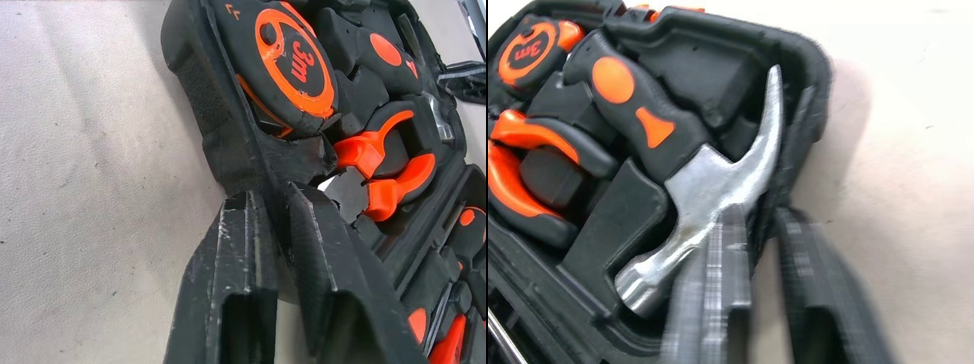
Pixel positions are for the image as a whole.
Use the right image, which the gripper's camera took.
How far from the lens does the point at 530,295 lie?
0.11 meters

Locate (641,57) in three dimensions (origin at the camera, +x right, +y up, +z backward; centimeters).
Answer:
(-3.7, 5.3, -12.8)

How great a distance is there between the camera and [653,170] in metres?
0.11

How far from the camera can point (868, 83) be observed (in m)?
0.11

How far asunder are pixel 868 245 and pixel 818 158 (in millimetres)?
34

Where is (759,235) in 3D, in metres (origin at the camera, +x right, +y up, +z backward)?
(0.010, -0.016, -0.090)

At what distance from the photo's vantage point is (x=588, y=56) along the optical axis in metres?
0.13

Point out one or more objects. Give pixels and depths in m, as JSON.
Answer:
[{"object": "hammer", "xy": [709, 198], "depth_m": 0.098}]

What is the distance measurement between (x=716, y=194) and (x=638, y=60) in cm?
7.3

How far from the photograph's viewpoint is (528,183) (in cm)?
13.4

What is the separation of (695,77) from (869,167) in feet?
0.23

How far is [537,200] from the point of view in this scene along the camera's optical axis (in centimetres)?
13.3

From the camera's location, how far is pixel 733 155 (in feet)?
0.35

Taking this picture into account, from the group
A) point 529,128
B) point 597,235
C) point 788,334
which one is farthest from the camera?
point 529,128

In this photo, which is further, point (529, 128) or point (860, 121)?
point (529, 128)

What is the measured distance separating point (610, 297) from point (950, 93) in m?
0.13

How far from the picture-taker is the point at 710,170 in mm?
101

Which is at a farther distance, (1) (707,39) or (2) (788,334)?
(1) (707,39)
